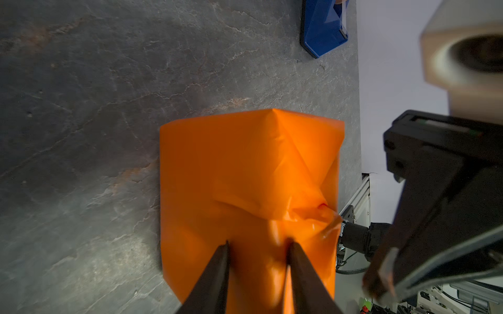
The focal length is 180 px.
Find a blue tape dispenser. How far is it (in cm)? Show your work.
Pixel: (323, 27)
Edges: (301, 28), (346, 29)
Size in the image = √((346 - 301)² + (29 - 28)²) = 45 px
Physical size ≈ 7.5 cm
Distance = focal length × physical size / size in the image = 180 × 7.5 / 45 = 30.0 cm
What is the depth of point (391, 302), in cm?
8.9
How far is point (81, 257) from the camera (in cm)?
13.2
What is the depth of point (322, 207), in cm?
9.9
